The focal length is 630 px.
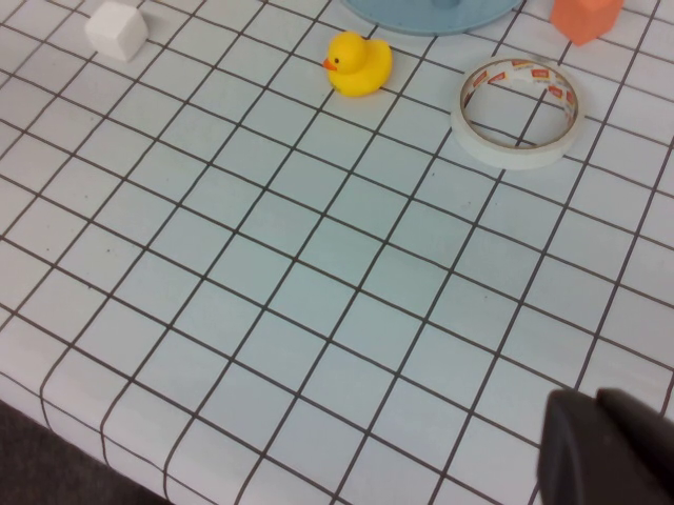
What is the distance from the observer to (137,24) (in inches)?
20.45

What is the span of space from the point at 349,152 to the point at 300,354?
0.160m

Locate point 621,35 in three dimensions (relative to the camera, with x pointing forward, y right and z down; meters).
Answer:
(0.508, 0.232, -0.178)

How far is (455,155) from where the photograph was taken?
1.526 ft

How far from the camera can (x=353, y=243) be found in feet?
1.435

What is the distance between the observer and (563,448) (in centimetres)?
9.9

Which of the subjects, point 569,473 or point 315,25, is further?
point 315,25

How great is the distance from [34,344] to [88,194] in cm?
11.6

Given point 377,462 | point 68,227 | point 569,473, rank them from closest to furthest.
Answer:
point 569,473 → point 377,462 → point 68,227

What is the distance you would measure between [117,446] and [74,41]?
344 millimetres

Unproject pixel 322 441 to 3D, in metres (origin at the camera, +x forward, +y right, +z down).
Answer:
(0.379, -0.003, 0.108)

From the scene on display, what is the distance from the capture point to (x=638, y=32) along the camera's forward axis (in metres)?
0.508

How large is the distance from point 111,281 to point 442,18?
331mm

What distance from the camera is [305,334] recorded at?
1.344 feet

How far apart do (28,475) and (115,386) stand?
0.853 m

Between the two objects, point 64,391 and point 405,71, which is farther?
point 405,71

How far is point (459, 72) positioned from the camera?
0.500 meters

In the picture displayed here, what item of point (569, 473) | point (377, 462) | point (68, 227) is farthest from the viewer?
point (68, 227)

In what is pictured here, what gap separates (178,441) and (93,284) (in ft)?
0.413

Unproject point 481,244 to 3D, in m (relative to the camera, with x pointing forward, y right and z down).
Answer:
(0.432, 0.104, -0.010)

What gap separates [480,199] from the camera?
0.448 m

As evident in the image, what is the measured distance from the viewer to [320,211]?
450 millimetres

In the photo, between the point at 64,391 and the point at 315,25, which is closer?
the point at 64,391
